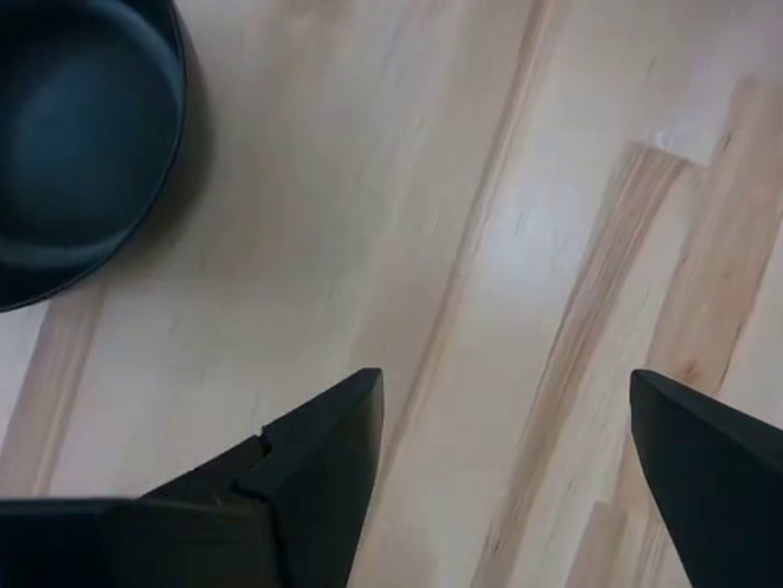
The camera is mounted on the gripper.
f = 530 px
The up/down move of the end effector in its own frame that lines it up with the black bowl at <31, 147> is 3.9 cm up.
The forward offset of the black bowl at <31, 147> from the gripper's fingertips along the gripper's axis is 15.8 cm.
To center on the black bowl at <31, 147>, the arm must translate left.
